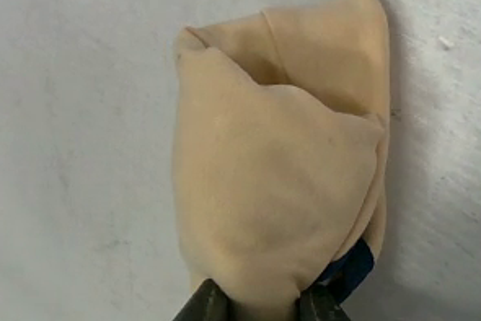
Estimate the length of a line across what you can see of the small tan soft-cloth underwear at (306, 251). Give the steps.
Real size ≈ 4.4 cm
Endpoints: (183, 251), (379, 251)
Size in pixels = 379 − 183 = 196 px
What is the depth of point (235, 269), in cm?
13.2
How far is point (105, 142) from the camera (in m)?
0.200
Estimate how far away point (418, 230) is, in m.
0.151
